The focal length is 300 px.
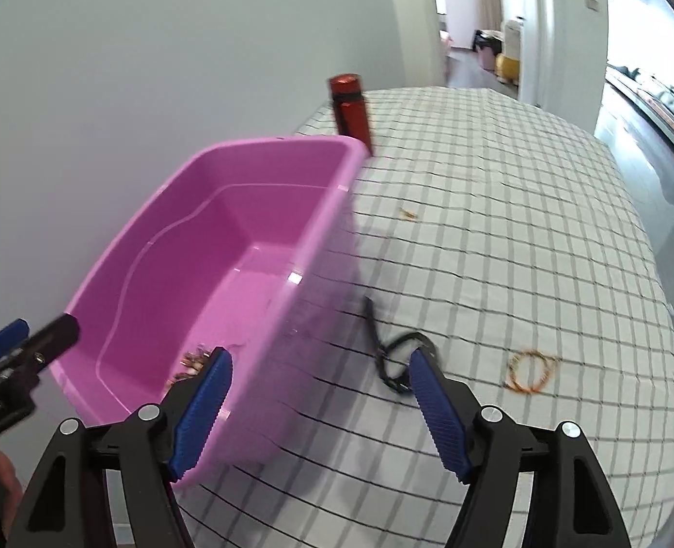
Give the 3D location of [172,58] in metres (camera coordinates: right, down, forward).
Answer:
(-0.261, -0.358, 0.337)

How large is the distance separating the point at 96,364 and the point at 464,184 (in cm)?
63.7

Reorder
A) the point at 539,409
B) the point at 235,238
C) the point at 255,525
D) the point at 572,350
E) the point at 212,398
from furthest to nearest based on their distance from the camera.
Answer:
the point at 235,238 > the point at 572,350 > the point at 539,409 > the point at 255,525 > the point at 212,398

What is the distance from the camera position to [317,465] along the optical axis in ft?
0.899

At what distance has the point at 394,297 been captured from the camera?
38.8cm

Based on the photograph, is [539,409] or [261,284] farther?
[261,284]

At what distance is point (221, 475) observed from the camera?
0.274 meters

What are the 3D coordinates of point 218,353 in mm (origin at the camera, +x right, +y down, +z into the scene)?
(-45, 30, 104)

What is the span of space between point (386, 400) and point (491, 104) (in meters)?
0.897

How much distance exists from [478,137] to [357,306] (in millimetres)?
530

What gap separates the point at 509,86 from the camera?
2.666 m

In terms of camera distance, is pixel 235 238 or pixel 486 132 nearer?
pixel 235 238

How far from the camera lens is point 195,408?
0.247 feet

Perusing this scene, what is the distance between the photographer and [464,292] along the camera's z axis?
1.224ft

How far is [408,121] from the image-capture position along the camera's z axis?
2.256 feet

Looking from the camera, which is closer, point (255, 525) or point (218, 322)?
point (255, 525)

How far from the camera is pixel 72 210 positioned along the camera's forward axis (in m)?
0.270

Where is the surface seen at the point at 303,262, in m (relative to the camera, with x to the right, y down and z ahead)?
(-0.023, -0.008, 0.199)

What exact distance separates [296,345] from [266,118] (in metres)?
0.571

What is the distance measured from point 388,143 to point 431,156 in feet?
0.362

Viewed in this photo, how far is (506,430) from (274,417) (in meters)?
0.222

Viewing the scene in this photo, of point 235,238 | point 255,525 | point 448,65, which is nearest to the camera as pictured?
point 255,525

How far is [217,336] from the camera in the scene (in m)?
0.388
